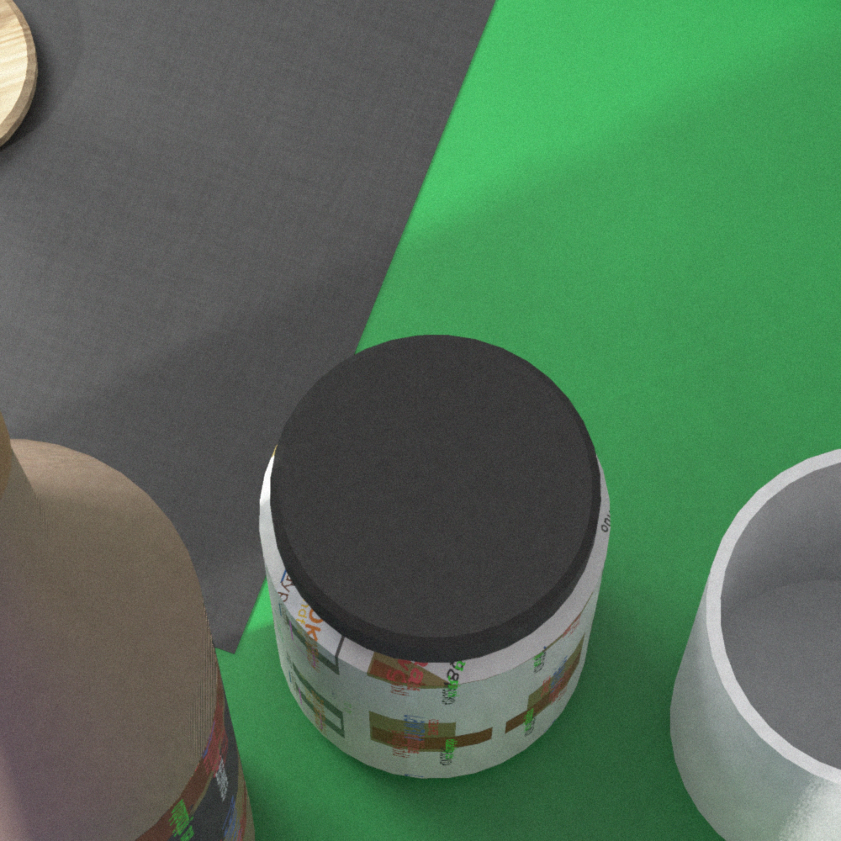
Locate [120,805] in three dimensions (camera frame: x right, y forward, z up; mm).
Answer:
(-54, 546, -69)

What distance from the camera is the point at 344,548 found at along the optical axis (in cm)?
63.3

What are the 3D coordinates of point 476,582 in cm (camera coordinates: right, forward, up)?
(1.2, 63.0, -3.4)

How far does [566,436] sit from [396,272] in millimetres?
146

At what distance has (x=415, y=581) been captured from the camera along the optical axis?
630 mm

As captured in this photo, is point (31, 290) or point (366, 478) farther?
point (31, 290)

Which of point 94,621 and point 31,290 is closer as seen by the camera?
point 94,621

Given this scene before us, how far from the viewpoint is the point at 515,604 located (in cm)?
62.9

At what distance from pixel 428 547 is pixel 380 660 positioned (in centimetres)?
2.8

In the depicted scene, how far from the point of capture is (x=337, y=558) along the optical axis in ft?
2.073

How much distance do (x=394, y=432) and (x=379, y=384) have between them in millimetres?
11

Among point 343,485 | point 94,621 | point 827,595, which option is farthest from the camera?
point 827,595

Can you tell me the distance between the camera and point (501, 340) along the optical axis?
770mm

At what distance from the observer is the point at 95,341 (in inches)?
30.27

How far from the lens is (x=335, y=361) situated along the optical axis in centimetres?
76.7

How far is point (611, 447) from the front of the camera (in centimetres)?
76.0

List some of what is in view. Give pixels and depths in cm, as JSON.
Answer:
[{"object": "jar", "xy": [434, 553], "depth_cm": 63.2}]

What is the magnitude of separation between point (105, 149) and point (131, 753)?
284 mm
